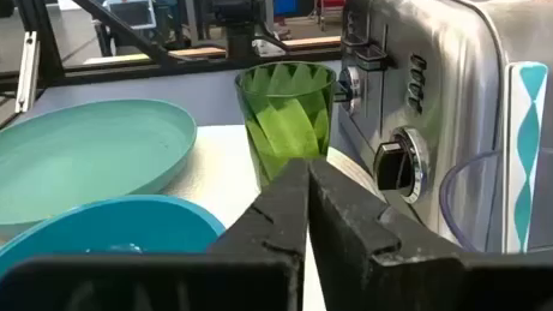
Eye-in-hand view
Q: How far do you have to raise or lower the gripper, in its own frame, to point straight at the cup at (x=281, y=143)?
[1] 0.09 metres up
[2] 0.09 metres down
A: 2
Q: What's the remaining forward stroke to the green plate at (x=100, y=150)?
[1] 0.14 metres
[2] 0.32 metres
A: 2
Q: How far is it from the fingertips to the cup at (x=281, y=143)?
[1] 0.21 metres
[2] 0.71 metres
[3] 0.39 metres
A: 1
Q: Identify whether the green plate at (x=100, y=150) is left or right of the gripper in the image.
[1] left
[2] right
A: 1
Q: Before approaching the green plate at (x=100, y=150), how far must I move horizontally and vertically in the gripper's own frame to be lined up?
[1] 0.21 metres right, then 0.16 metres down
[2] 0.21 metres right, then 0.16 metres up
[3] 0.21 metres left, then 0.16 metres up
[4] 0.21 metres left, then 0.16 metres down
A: 4
